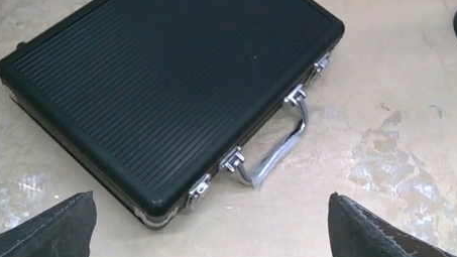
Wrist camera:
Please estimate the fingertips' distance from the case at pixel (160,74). That's about 275 millimetres.
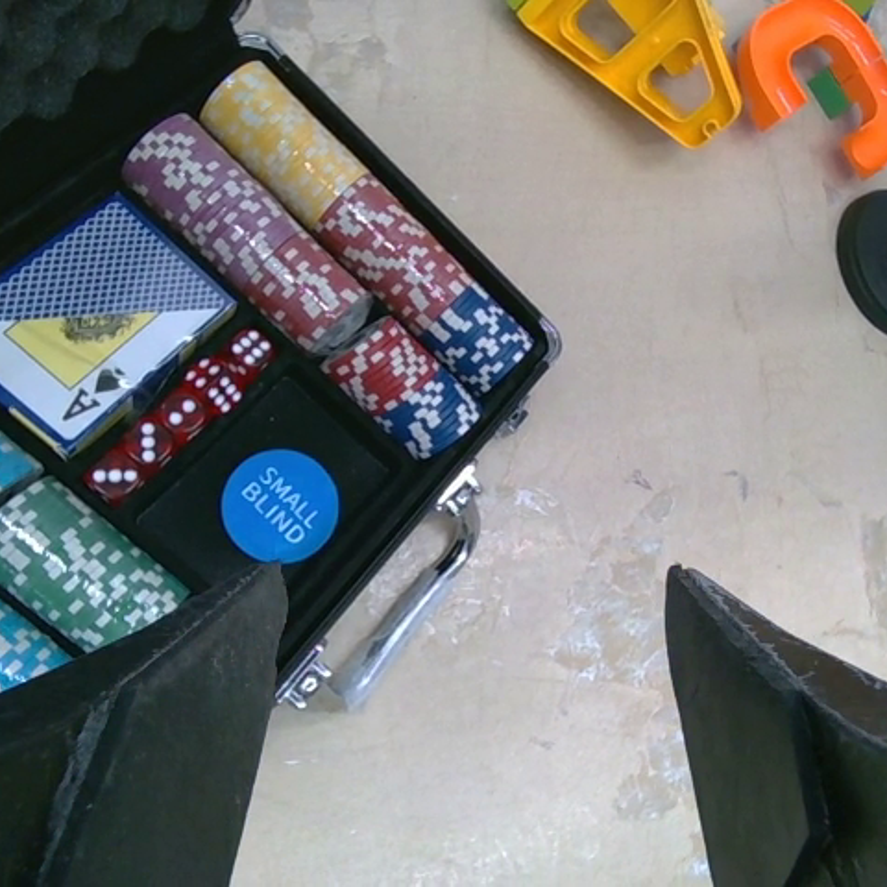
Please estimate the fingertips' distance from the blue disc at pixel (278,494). That's about 219 millimetres.
